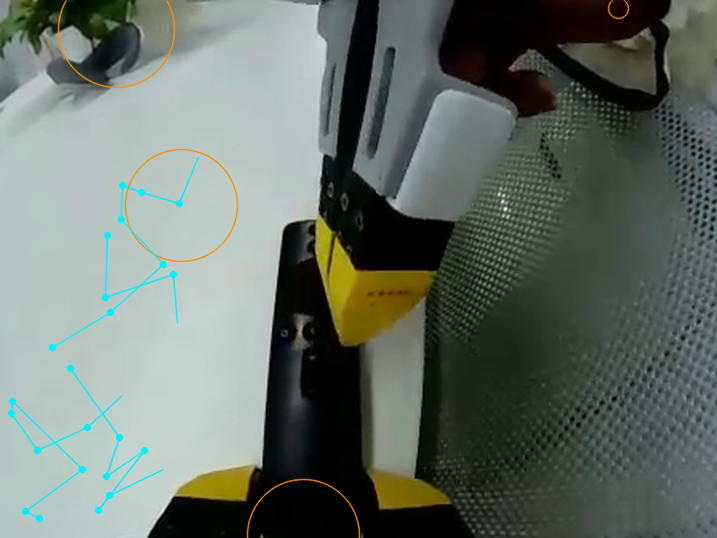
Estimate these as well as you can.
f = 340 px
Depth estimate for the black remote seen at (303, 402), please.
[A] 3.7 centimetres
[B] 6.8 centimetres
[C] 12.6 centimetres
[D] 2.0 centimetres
[C]
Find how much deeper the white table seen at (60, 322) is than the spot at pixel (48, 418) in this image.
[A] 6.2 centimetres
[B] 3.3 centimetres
[B]
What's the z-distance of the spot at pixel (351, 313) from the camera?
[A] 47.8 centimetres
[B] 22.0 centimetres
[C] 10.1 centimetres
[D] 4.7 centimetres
[C]
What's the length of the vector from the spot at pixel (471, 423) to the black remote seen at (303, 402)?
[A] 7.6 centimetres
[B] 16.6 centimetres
[A]
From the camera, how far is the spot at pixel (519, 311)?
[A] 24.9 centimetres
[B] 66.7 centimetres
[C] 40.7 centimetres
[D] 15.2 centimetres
[D]
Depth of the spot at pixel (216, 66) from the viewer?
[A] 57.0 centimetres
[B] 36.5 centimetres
[B]
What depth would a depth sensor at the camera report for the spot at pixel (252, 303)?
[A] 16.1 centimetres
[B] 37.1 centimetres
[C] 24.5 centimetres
[A]
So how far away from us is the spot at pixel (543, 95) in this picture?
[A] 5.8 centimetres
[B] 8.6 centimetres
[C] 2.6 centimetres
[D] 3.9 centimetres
[B]
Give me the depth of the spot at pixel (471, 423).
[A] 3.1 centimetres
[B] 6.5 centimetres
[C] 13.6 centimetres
[C]
